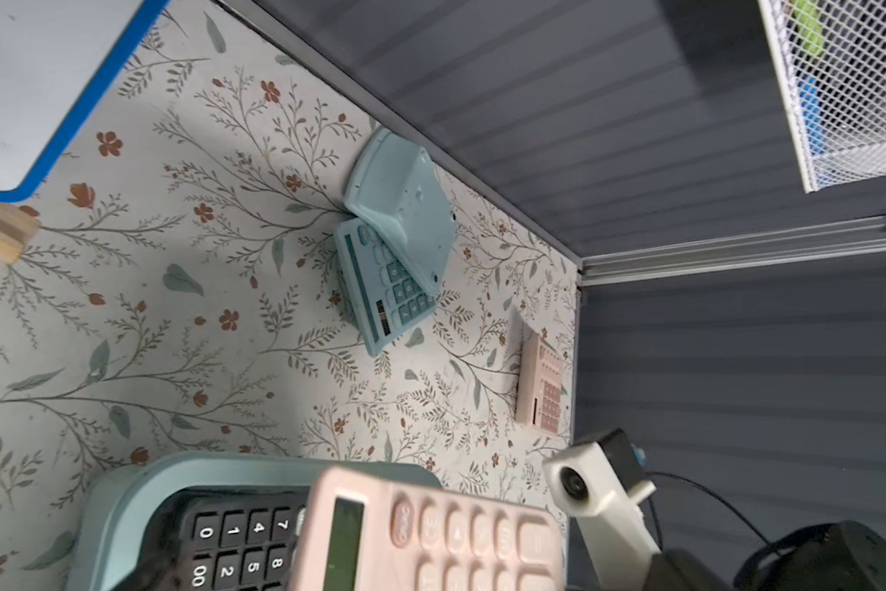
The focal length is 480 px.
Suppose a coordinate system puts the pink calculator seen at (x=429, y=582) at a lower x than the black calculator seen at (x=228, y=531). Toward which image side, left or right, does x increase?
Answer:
left
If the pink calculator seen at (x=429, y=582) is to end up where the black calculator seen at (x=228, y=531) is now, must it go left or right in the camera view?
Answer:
left
